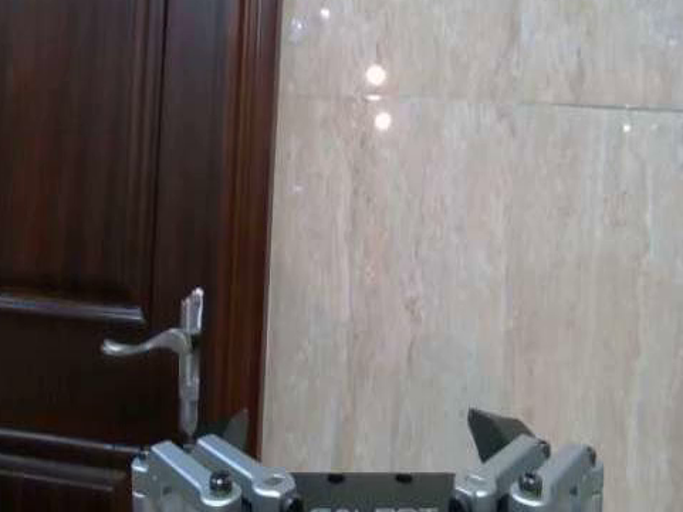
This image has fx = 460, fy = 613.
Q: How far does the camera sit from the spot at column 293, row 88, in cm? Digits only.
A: 46.8
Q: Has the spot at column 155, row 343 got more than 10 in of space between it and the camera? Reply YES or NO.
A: YES
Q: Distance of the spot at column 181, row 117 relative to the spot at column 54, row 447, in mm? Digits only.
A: 355
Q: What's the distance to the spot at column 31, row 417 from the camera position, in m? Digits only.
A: 0.583
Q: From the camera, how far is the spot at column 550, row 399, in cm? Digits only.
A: 42.8
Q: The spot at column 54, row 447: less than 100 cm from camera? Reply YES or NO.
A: YES
